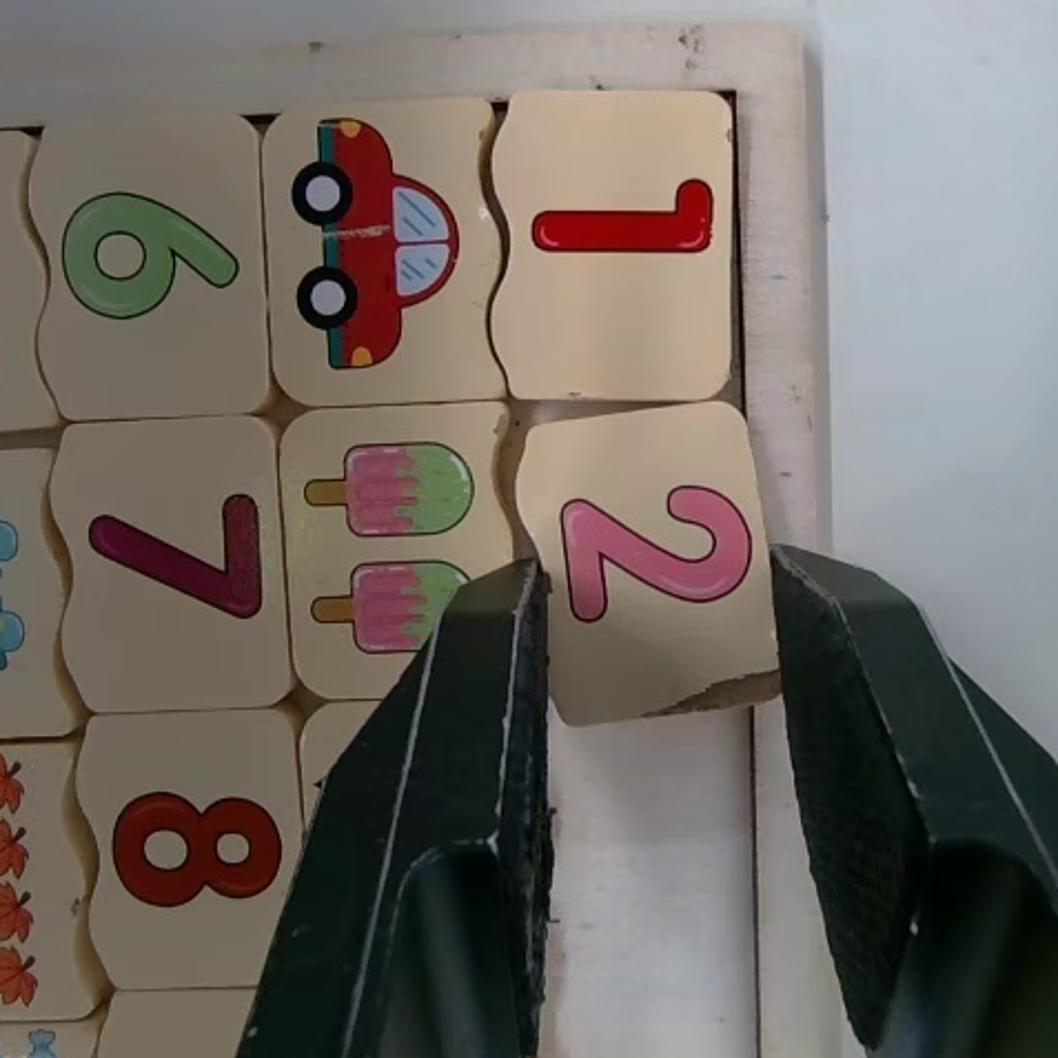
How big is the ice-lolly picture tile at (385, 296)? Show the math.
True size ≈ 3.5 cm
Opposite edges: (376, 105), (391, 402)
Size in pixels = √((391 − 376)² + (402 − 105)²) = 297 px
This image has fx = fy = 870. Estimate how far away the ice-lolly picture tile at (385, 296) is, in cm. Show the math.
Depth = focal length × true size ÷ size in pixels = 870 × 3.5 ÷ 297 = 10.3 cm
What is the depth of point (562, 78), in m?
0.102
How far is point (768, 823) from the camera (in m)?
0.106
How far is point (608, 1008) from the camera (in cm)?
10.8
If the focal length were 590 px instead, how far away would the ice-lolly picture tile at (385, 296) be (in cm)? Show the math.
Depth = focal length × true size ÷ size in pixels = 590 × 3.5 ÷ 297 = 7.0 cm
